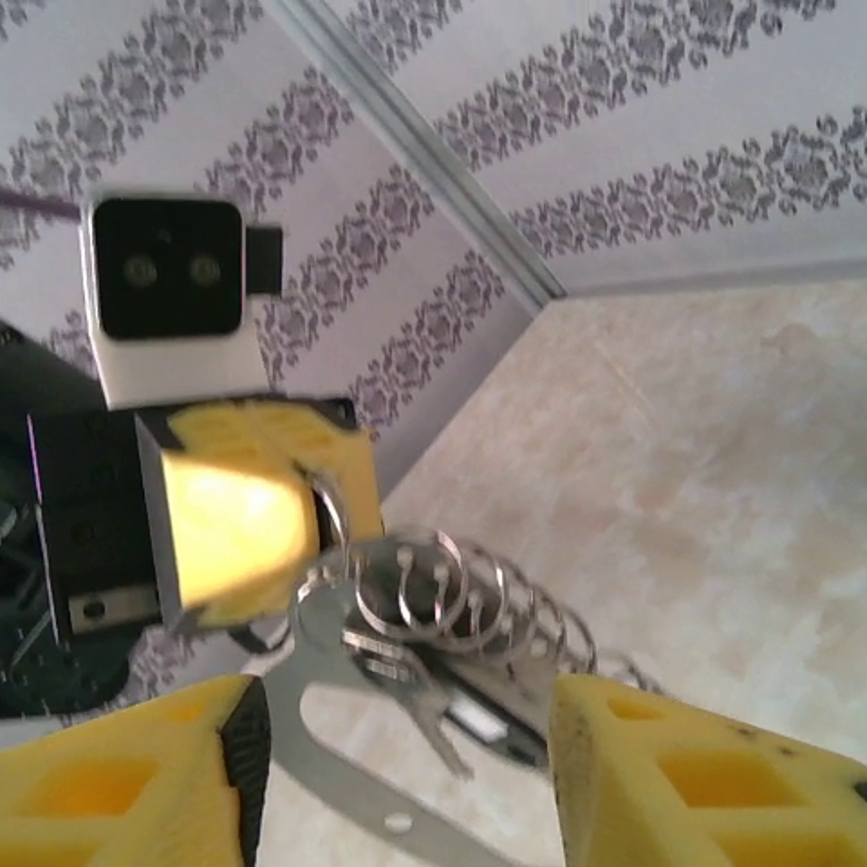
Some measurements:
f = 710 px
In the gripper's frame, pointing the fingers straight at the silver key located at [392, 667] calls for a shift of 0.002 m to the left and 0.028 m down.
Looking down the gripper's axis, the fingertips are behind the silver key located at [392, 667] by 0.037 m.
